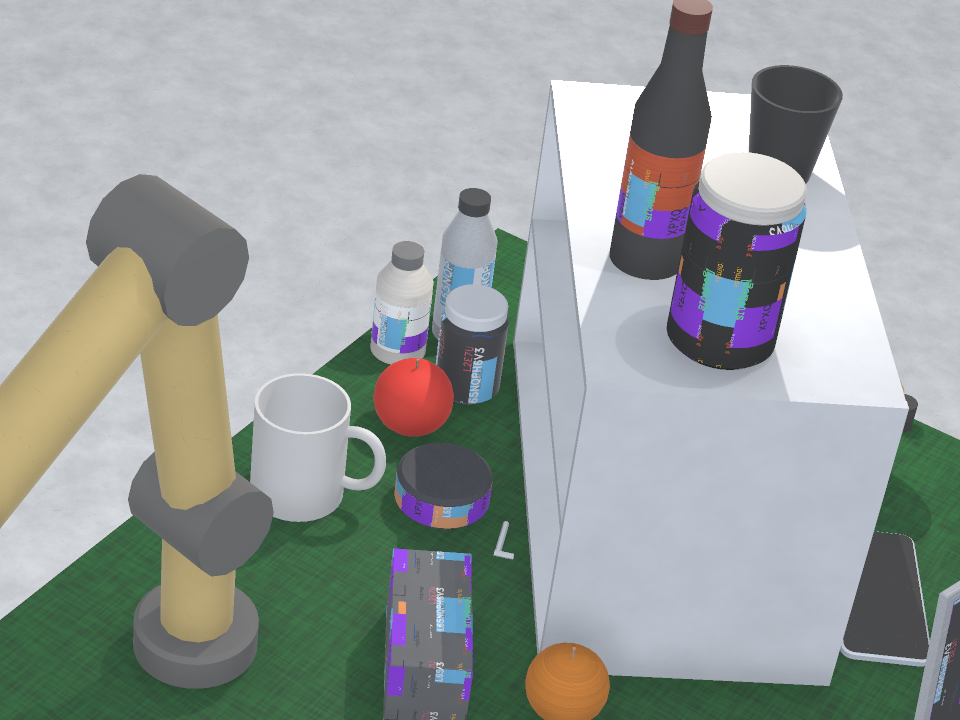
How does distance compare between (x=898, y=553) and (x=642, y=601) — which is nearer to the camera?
(x=642, y=601)

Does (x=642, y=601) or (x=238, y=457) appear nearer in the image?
(x=642, y=601)

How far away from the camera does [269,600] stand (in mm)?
1873

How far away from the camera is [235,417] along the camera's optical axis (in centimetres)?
351.5

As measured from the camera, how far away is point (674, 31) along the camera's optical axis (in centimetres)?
166.7

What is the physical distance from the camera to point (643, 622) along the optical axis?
1810 mm

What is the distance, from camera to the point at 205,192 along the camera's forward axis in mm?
4001

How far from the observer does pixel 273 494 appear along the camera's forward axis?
6.367 feet

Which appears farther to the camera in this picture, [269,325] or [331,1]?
[331,1]

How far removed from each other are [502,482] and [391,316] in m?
0.203

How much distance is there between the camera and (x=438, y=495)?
1948 millimetres

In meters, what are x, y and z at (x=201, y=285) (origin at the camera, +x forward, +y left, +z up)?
(1.524, 0.190, 0.051)

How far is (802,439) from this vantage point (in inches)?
66.80

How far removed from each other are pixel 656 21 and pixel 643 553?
9.998ft

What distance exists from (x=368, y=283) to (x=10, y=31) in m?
1.036

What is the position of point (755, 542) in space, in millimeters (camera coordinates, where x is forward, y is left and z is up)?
(1761, -217, -144)

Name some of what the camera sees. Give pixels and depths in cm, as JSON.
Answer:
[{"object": "jar", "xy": [473, 342], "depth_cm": 205.6}, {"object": "bottle", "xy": [402, 305], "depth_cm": 210.0}]

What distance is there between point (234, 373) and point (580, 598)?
1880 mm
